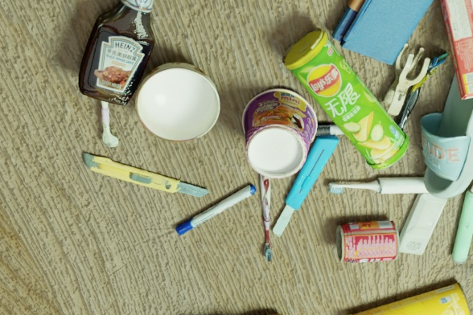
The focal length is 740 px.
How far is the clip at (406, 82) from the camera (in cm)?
107.0
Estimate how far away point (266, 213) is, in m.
1.176
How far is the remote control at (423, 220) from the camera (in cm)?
123.0
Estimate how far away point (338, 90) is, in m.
1.005
